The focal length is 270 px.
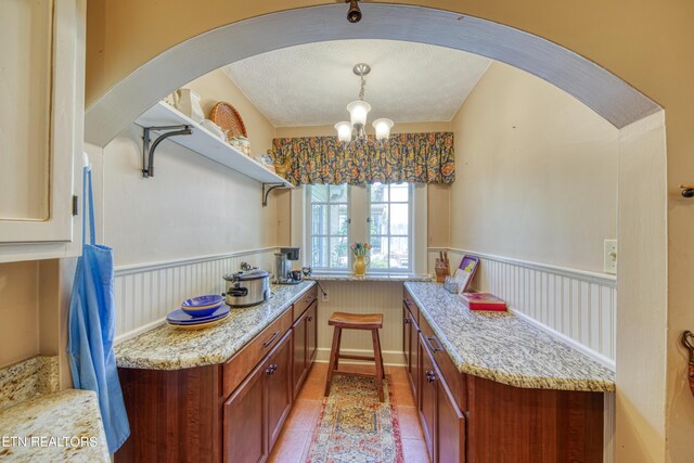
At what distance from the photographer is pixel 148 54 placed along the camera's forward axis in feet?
2.65

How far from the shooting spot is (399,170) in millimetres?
2783

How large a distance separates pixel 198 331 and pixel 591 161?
1873 millimetres

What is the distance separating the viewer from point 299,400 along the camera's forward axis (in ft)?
7.06

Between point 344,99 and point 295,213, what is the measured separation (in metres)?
1.27

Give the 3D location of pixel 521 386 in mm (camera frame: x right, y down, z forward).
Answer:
(590, 526, 903)

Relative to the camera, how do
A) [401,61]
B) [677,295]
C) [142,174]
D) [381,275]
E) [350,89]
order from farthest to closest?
[381,275] > [350,89] > [401,61] > [142,174] > [677,295]

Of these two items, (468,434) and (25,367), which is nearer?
(25,367)

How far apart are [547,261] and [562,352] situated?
438 millimetres

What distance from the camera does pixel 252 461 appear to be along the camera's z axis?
1280 mm

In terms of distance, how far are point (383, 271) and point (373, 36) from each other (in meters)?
2.37

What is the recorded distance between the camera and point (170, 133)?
1.27 m

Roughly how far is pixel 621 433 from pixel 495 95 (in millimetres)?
1870

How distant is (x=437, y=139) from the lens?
9.02 feet

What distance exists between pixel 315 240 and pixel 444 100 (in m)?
1.91

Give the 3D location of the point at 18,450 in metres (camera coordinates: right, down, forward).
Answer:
(-0.70, 0.47, 0.57)

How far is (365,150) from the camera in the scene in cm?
281

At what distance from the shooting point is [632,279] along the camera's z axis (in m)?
0.81

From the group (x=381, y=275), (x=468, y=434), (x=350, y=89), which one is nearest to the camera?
(x=468, y=434)

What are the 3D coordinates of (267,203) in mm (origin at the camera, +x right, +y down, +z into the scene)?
(-836, -296, 2795)

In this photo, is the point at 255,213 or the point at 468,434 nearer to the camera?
the point at 468,434

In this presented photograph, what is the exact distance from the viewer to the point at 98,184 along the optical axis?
0.95 meters

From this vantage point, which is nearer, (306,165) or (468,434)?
(468,434)
